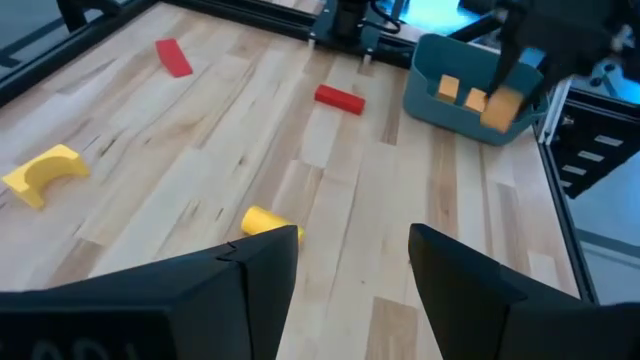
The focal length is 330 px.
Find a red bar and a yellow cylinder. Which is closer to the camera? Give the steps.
Red bar: pixel (330, 95), depth ≈ 50.6 cm
Yellow cylinder: pixel (261, 221), depth ≈ 33.1 cm
Comparison: 33.1 < 50.6
Answer: yellow cylinder
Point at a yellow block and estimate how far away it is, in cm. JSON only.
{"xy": [58, 163], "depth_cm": 34.0}
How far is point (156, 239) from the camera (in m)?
0.33
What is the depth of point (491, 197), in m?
0.44
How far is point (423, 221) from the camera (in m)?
0.40
